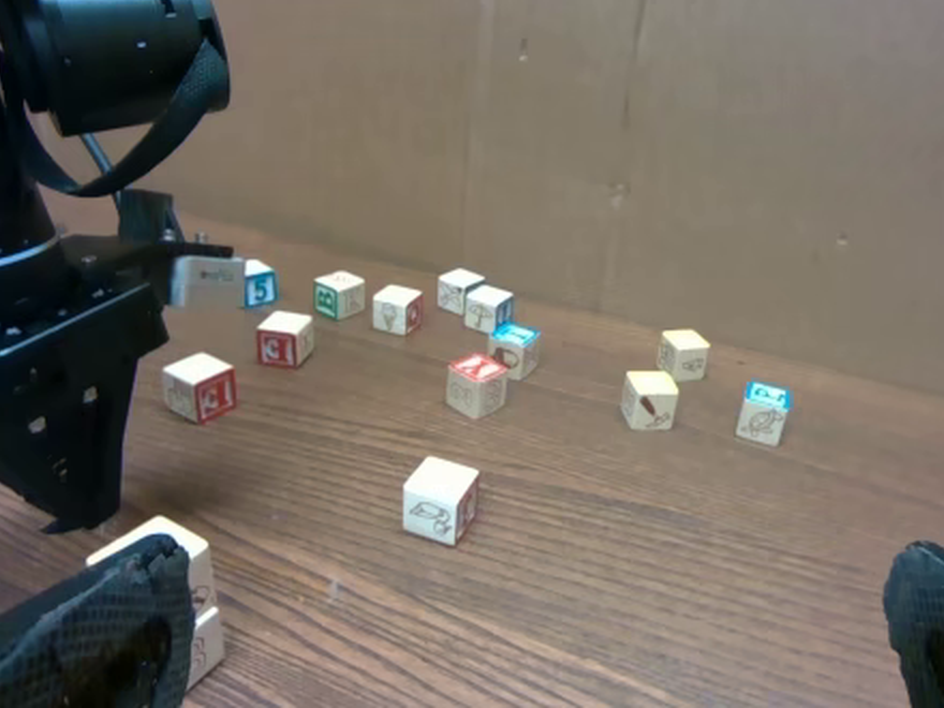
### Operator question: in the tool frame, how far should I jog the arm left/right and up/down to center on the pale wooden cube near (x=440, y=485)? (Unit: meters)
To center the pale wooden cube near (x=440, y=485) on the tool axis, the gripper moves 0.061 meters left and 0.155 meters down.

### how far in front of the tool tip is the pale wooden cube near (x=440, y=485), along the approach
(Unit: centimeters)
About 21.8 centimeters along the axis.

